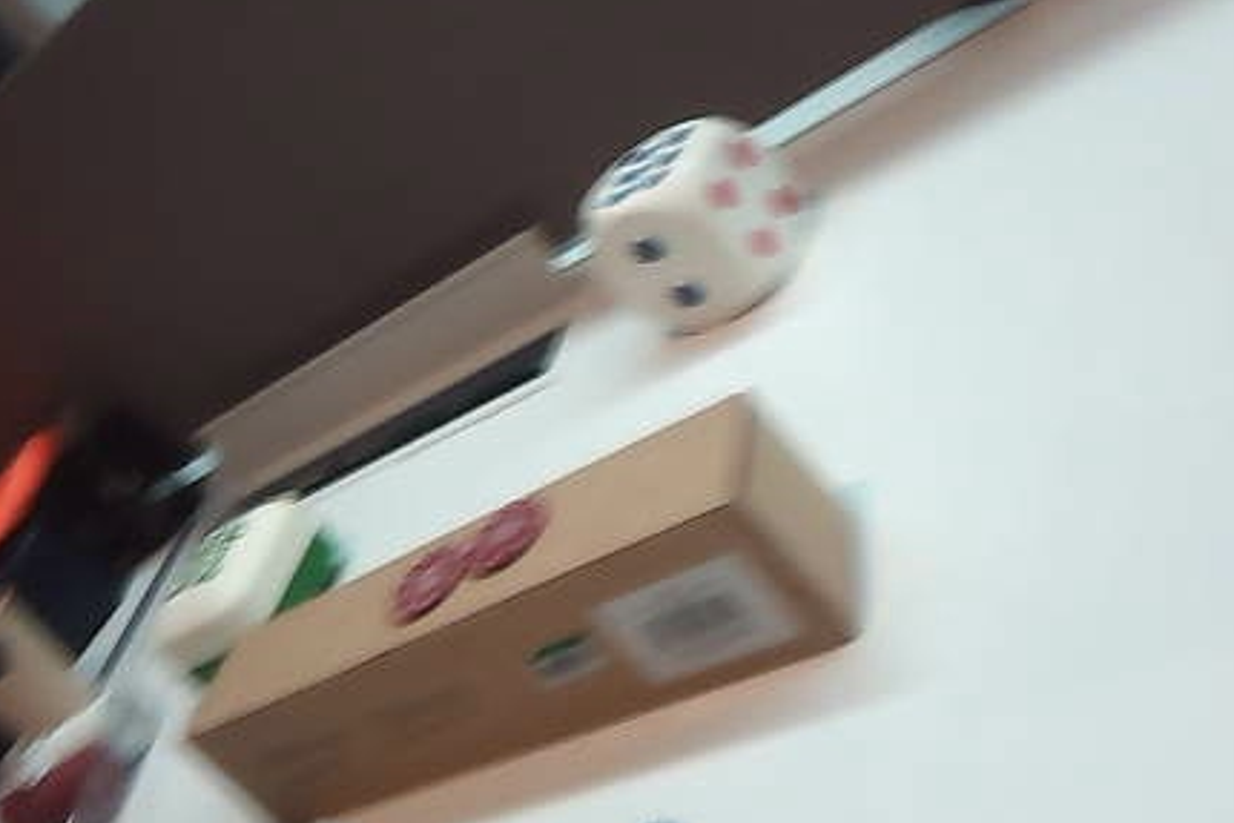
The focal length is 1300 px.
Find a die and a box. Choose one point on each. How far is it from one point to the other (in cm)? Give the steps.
Die: at (695, 219), depth: about 63.4 cm
Box: at (690, 566), depth: about 43.1 cm
Gap in the image plane: about 14.0 cm
Depth gap = 63.4 - 43.1 = 20.3 cm
Straight-line distance = sqrt(gap in the image plane^2 + depth gap^2) = sqrt(14.0^2 + 20.3^2) = 24.7 cm
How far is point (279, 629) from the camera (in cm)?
58.4
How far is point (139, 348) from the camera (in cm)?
104.9
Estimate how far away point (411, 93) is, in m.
0.837
